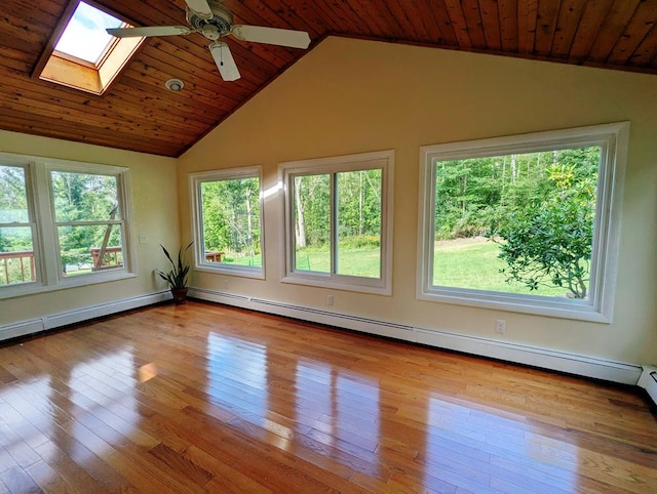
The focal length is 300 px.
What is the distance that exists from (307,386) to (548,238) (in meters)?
2.47

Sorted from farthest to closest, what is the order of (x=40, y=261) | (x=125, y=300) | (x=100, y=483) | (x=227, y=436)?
(x=125, y=300), (x=40, y=261), (x=227, y=436), (x=100, y=483)

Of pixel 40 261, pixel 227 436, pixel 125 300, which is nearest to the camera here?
pixel 227 436

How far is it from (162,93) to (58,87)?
94 cm

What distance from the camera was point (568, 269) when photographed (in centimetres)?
267

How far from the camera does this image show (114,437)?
6.21 feet

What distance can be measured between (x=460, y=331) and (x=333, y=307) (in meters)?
1.45

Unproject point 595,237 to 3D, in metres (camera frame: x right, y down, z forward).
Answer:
(2.20, -0.08, 2.51)

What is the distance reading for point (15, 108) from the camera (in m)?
3.05

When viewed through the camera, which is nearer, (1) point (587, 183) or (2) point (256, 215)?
(1) point (587, 183)

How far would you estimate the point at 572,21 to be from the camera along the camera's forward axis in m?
1.99

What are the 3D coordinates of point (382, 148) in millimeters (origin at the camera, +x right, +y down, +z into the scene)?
(579, -1064, 3270)

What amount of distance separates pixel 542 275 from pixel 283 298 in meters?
2.94

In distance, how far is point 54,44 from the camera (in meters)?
2.54

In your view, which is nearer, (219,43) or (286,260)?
(219,43)

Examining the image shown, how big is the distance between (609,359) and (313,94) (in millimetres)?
3855

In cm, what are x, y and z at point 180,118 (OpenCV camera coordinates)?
(-199, -172, 407)

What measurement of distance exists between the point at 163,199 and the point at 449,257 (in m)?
4.36

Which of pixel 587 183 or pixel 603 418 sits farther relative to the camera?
pixel 587 183

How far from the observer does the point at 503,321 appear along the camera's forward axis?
2.84 meters

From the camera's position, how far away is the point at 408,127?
312 centimetres

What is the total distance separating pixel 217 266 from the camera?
4891 mm

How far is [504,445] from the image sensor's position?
182 cm
